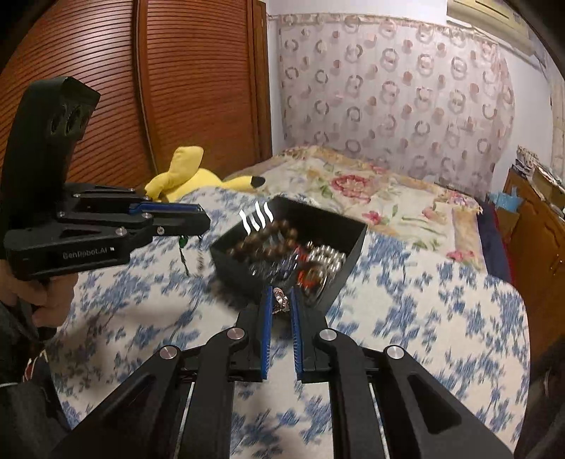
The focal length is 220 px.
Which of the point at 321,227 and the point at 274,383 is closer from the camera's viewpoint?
the point at 274,383

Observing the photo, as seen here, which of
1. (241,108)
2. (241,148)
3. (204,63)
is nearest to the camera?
(204,63)

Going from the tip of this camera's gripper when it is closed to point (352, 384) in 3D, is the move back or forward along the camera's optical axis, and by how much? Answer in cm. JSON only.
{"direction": "back", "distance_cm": 7.6}

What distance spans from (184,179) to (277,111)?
1831mm

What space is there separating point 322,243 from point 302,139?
84.19 inches

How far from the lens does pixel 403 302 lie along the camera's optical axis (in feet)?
0.700

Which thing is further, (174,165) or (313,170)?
(313,170)

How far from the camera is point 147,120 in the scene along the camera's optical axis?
661 mm

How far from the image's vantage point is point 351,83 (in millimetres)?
1532

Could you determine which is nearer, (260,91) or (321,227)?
(321,227)

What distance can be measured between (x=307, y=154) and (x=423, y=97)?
122.6cm

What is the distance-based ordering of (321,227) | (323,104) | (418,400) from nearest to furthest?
(418,400) < (321,227) < (323,104)

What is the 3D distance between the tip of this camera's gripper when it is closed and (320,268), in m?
0.107

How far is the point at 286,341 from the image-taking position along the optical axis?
193 millimetres

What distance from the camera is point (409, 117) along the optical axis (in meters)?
1.437

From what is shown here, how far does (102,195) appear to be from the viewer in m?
0.123

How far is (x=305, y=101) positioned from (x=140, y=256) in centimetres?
213.9

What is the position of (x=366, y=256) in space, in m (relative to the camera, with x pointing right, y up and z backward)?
(0.113, -0.025, -0.273)

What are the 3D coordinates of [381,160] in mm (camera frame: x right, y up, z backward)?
(952, 734, -1817)

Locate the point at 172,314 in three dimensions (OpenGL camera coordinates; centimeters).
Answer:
(-12.4, -8.8, -21.7)

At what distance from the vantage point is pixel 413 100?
4.348ft

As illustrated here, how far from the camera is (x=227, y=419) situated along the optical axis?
0.139 feet

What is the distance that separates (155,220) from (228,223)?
225mm

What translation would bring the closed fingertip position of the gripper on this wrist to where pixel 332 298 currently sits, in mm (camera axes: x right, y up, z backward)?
(50, -24, -79)

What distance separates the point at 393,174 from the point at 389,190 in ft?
0.774

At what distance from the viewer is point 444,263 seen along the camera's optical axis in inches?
9.68

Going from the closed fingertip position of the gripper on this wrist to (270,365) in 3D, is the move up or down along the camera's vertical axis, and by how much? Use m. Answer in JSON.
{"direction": "down", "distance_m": 0.079}
